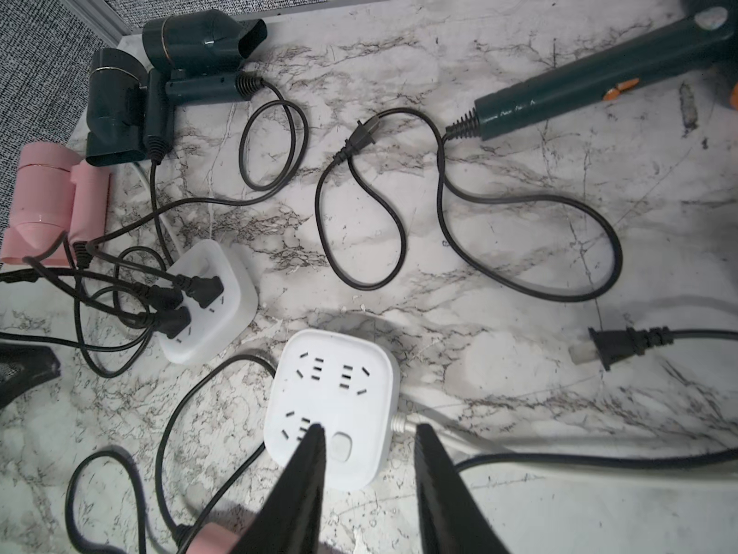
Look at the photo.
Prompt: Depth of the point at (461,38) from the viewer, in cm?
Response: 32.7

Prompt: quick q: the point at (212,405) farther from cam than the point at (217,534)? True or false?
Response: True

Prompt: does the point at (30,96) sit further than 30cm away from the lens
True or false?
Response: True

